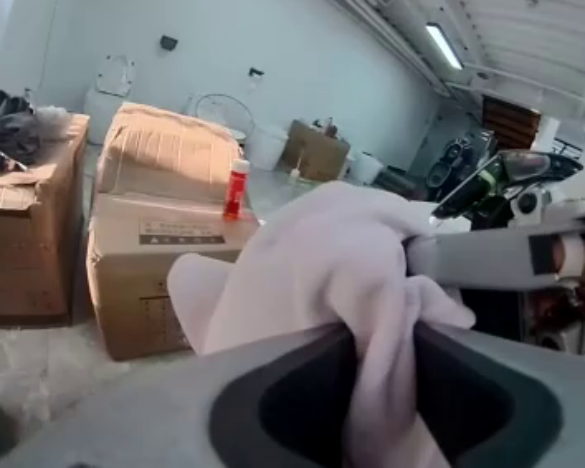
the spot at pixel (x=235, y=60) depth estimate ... 284cm
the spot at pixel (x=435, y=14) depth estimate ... 227cm
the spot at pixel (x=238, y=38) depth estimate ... 268cm
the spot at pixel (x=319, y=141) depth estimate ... 334cm
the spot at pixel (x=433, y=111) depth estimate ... 512cm
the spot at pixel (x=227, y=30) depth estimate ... 257cm
